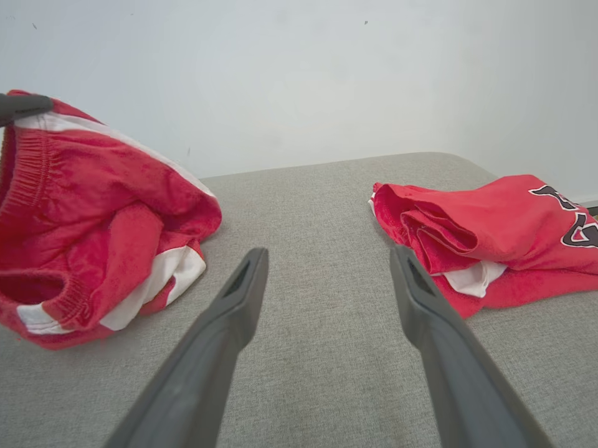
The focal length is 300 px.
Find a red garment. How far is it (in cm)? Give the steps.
Location: (83, 257)
Endpoints: (28, 339), (136, 142)
Size in pixels = √((136 − 28)² + (339 − 142)²) = 225 px
Real size ≈ 15.0 cm
Depth = focal length × real size / size in pixels = 300 × 15.0 / 225 = 20.0 cm
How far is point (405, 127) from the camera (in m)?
0.680
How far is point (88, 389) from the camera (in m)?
0.189
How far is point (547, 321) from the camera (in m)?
0.221
